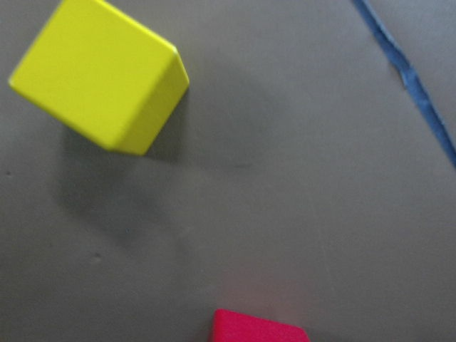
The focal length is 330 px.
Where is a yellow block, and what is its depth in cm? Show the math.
Location: (105, 75)
Edges: (70, 126), (137, 22)
Apparent size = sqrt((137 - 70)**2 + (126 - 22)**2) = 124 px
Physical size ~ 4.7 cm
Depth = focal length * physical size / apparent size = 330 * 4.7 / 124 = 12.5 cm
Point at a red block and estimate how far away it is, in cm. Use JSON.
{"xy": [233, 327], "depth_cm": 15.9}
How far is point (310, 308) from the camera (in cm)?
17.9
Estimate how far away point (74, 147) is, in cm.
17.7
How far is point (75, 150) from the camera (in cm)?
17.7
